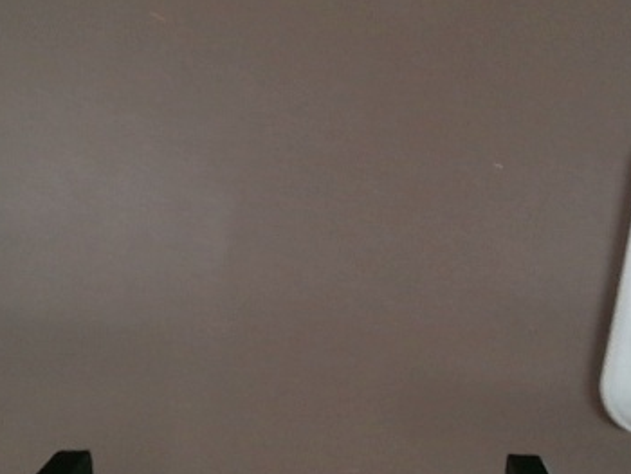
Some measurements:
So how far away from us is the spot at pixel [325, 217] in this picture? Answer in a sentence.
From where the picture was taken, the spot at pixel [325, 217] is about 51.1 cm away.

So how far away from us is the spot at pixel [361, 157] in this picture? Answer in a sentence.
From where the picture was taken, the spot at pixel [361, 157] is about 51.0 cm away.

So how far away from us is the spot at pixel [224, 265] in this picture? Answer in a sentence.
From where the picture was taken, the spot at pixel [224, 265] is about 51.6 cm away.

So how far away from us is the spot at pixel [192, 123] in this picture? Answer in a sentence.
From where the picture was taken, the spot at pixel [192, 123] is about 52.1 cm away.

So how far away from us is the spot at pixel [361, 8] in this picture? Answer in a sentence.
From where the picture was taken, the spot at pixel [361, 8] is about 51.3 cm away.

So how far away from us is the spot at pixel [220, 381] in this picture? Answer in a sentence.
From where the picture was taken, the spot at pixel [220, 381] is about 51.4 cm away.

